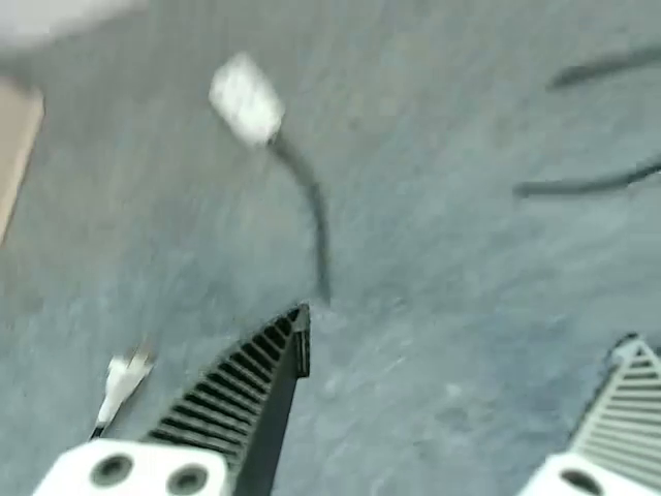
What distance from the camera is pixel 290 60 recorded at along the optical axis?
317 mm

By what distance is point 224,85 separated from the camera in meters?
0.298

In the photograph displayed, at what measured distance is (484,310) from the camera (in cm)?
22.7

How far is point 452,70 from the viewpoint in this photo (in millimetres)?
271

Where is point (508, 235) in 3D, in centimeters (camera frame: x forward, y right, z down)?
(23.3, 8.9, -0.7)

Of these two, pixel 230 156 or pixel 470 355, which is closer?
pixel 470 355

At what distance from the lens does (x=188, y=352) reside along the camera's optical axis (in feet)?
0.910

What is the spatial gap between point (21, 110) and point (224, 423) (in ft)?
1.322

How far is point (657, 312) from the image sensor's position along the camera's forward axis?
0.202 m

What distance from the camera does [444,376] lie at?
224 mm

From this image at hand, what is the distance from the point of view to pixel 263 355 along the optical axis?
0.348ft

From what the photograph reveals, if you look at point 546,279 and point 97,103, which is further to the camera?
point 97,103

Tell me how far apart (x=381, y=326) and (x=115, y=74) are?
30.2cm

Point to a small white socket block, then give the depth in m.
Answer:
(247, 98), 0.292 m

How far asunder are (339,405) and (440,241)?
0.326 ft

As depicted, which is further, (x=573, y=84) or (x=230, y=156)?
(x=230, y=156)

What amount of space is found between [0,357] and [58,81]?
233 mm

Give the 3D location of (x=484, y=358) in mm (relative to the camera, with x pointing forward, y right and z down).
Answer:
(220, 73, 52)
